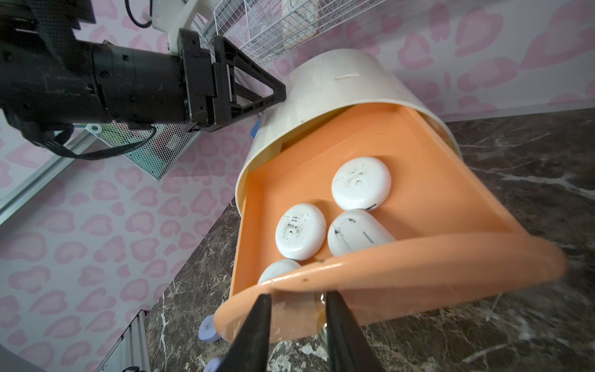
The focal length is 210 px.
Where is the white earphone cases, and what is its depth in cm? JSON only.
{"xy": [360, 183], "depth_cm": 16.4}
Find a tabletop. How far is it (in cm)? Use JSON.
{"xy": [515, 321], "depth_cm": 20.9}
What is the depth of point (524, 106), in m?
0.35
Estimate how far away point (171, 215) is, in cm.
67.5
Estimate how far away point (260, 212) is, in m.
0.24
